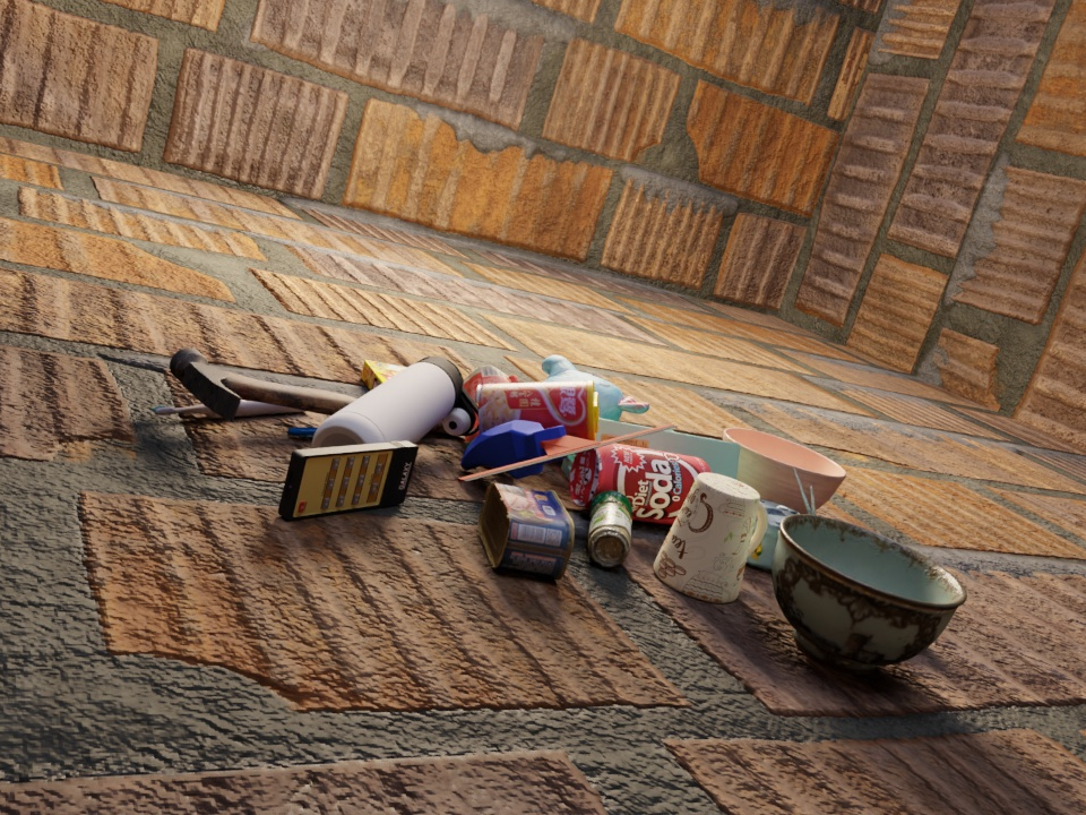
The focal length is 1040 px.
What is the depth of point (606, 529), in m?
0.94
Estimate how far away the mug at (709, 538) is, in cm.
95.5
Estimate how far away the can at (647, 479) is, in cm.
106.9
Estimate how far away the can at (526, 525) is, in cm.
88.2
